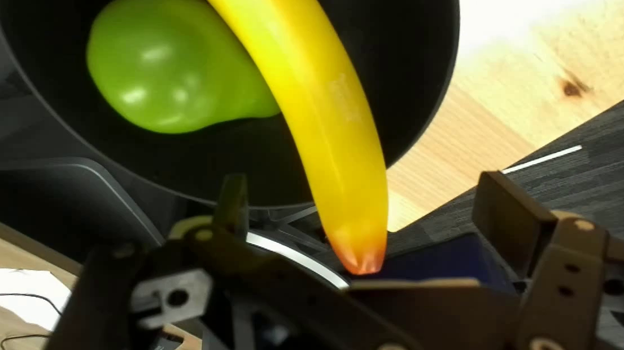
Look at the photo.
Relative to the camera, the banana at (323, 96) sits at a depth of 16 centimeters.
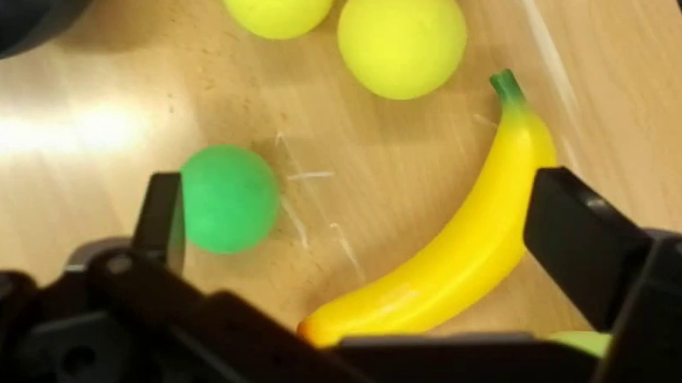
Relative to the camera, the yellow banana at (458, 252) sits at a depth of 31 centimeters.
